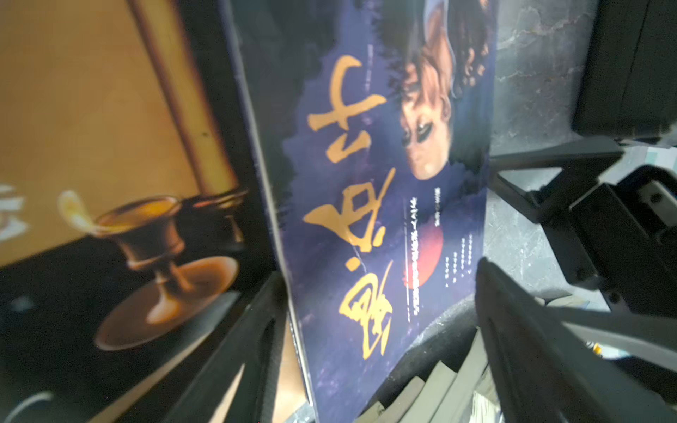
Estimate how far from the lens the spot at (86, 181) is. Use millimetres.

62mm

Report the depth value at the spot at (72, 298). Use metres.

0.07m

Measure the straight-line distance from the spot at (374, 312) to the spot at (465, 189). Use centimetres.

9cm

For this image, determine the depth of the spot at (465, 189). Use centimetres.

15cm

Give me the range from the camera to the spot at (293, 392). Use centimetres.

12cm

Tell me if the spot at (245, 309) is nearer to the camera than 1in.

No

